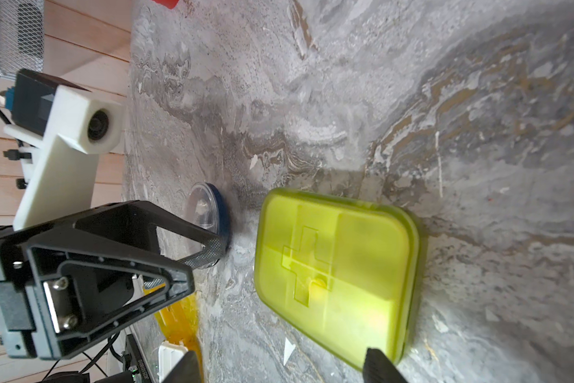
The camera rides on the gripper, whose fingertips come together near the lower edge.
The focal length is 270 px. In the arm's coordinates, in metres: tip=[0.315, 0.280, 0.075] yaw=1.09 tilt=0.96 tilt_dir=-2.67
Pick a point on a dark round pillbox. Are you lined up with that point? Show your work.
Dark round pillbox: at (206, 211)
Spot straight below the gripper: (356, 334)
Error right in the picture ≈ -0.165 m
Error up in the picture ≈ 0.055 m
Picture right, in the arm's axes = (cos(yaw), sin(yaw)) = (cos(1.09), sin(1.09)) = (0.462, 0.887)
Picture up, in the arm's axes = (-sin(yaw), cos(yaw)) = (-0.887, 0.462)
Move = error right · picture right + error up · picture up = -0.165 · (0.462, 0.887) + 0.055 · (-0.887, 0.462) = (-0.125, -0.121) m
Goal = tip + move = (0.315, 0.280) + (-0.125, -0.121) = (0.190, 0.159) m
Distance to move = √((-0.125)² + (-0.121)²) = 0.174 m
Lined up (within 0.02 m)? 0.174 ≥ 0.02, so no
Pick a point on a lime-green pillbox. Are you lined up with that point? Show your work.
Lime-green pillbox: at (336, 269)
Spot straight below the gripper: (356, 334)
Error right in the picture ≈ -0.010 m
Error up in the picture ≈ 0.026 m
Picture right, in the arm's axes = (cos(yaw), sin(yaw)) = (cos(1.09), sin(1.09)) = (0.462, 0.887)
Picture up, in the arm's axes = (-sin(yaw), cos(yaw)) = (-0.887, 0.462)
Move = error right · picture right + error up · picture up = -0.010 · (0.462, 0.887) + 0.026 · (-0.887, 0.462) = (-0.028, 0.003) m
Goal = tip + move = (0.315, 0.280) + (-0.028, 0.003) = (0.287, 0.283) m
Distance to move = √((-0.028)² + 0.003²) = 0.028 m
Lined up (within 0.02 m)? 0.028 ≥ 0.02, so no
